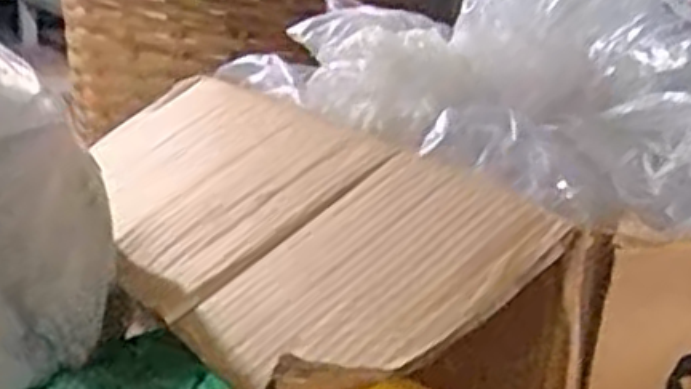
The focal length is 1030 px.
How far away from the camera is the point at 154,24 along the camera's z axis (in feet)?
3.501

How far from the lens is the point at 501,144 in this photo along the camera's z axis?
2.002ft

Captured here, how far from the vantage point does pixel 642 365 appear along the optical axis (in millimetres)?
504

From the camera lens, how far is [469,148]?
0.622 m

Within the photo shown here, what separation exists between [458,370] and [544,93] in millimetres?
224

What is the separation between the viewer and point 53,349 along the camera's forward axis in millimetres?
535

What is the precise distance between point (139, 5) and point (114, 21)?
4.3 centimetres

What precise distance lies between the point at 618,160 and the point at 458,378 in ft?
0.573

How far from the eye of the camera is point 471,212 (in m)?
0.532

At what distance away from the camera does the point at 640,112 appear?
59.0 centimetres

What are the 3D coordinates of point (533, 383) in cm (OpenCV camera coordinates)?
(9.2, 9.3, 50.1)

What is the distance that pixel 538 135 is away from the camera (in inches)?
24.18

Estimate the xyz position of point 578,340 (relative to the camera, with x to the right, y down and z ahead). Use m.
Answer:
(0.111, 0.070, 0.485)

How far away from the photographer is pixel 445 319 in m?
0.451

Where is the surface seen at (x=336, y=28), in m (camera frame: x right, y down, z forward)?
(-0.006, -0.122, 0.757)
